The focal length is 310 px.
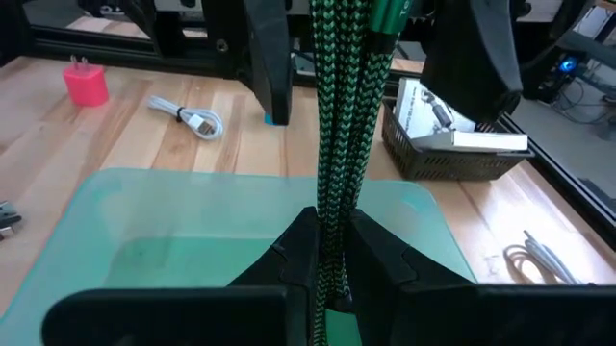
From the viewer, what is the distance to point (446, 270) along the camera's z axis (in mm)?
66

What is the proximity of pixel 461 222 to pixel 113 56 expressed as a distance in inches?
20.13

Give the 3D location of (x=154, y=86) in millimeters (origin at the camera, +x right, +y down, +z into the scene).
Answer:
(-211, -116, 436)

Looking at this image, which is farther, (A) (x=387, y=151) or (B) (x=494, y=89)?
(A) (x=387, y=151)

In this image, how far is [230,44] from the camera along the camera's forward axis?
0.431ft

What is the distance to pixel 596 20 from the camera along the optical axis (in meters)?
2.858

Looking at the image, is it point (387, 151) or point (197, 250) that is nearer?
point (197, 250)

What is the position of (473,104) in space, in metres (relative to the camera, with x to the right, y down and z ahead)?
(0.050, -0.020, 0.095)

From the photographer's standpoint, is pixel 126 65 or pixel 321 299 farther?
pixel 126 65

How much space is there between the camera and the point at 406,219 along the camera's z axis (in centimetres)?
27.3

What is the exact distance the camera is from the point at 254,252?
0.865 feet

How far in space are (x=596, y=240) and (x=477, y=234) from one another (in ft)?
0.473

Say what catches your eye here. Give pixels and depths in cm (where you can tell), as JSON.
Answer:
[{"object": "green-and-black braided cable", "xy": [339, 114]}, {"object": "translucent teal plastic bin", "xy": [115, 208], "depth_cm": 22.9}]

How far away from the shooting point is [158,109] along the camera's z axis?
15.59 inches

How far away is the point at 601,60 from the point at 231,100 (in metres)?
3.371

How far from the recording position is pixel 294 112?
44.4cm

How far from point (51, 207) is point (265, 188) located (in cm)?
18.5

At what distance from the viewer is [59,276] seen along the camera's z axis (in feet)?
0.574
